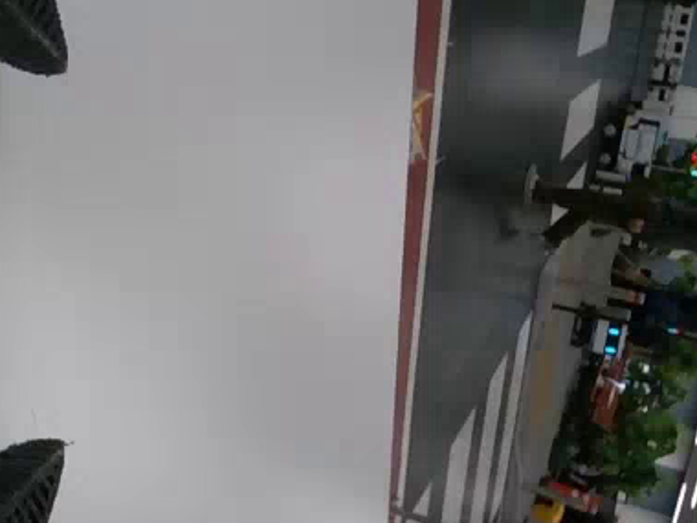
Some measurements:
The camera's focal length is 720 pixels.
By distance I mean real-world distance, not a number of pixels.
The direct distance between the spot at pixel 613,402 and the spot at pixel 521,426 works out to 371 cm.
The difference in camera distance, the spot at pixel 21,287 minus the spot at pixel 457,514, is -542 cm.
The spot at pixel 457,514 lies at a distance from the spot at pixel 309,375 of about 560 cm.
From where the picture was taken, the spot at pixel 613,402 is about 1057 cm away.
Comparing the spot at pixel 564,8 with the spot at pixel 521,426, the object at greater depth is the spot at pixel 521,426.
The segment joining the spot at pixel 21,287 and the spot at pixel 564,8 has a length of 579 cm.
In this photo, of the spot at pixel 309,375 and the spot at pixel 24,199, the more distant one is the spot at pixel 309,375.
